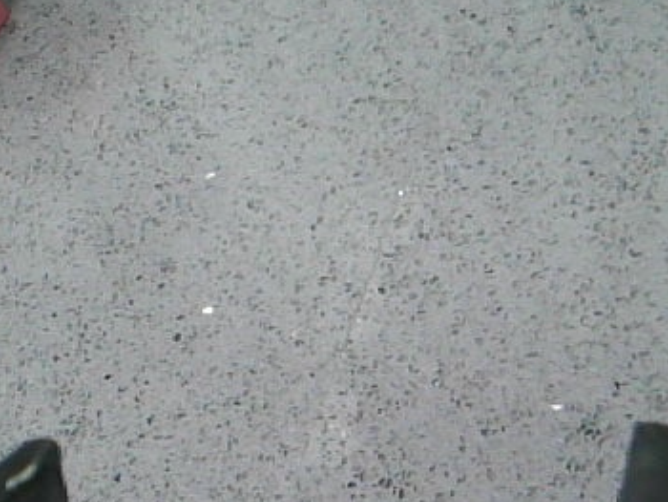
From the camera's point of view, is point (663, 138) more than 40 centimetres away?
No.
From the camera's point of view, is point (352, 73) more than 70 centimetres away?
No.
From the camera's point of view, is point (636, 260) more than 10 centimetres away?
Yes.
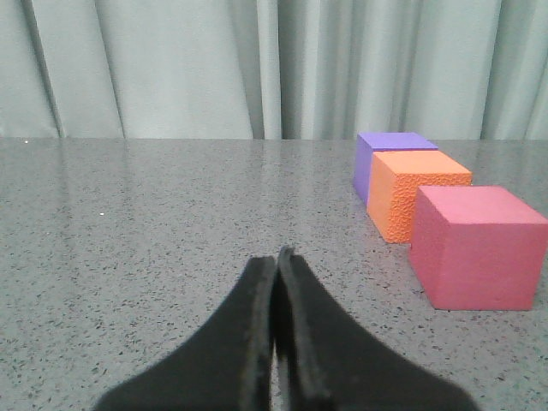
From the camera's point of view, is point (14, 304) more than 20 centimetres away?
Yes.
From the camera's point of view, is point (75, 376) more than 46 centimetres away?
No.
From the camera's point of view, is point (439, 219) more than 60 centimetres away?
No.
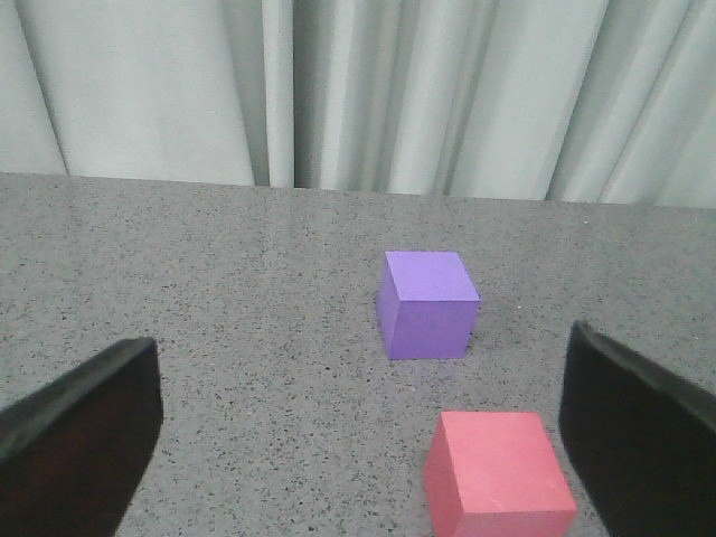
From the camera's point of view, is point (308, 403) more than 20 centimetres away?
Yes.
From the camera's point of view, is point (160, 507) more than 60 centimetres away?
No.
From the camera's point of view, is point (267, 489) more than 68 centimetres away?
No.
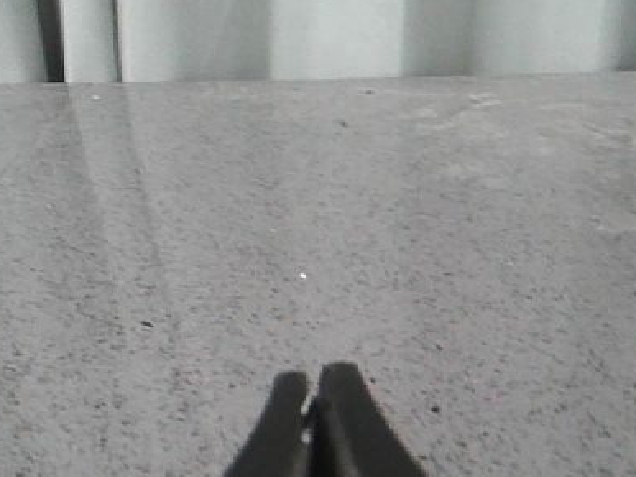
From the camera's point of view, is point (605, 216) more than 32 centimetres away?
Yes.
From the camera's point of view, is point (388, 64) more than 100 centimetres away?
No.
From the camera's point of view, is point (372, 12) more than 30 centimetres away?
Yes.
